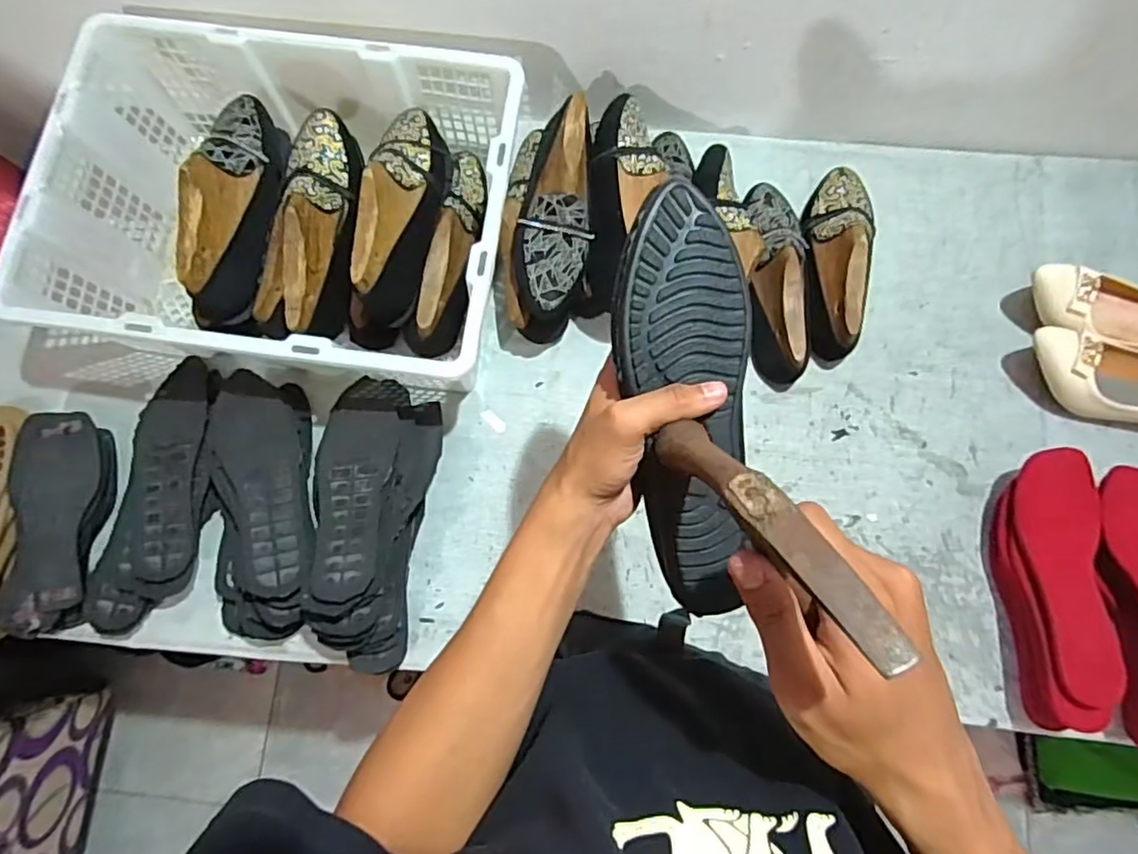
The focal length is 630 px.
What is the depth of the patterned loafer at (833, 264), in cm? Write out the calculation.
Opposite edges: (832, 169), (848, 354)
True size ≈ 21.7 cm
Apparent size = √((848 − 832)² + (354 − 169)²) = 186 px
Depth = focal length × true size / apparent size = 630 × 21.7 / 186 = 73.5 cm
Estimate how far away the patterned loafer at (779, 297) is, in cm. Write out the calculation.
Opposite edges: (773, 185), (783, 387)
True size ≈ 23.5 cm
Apparent size = √((783 − 773)² + (387 − 185)²) = 202 px
Depth = focal length × true size / apparent size = 630 × 23.5 / 202 = 73.3 cm
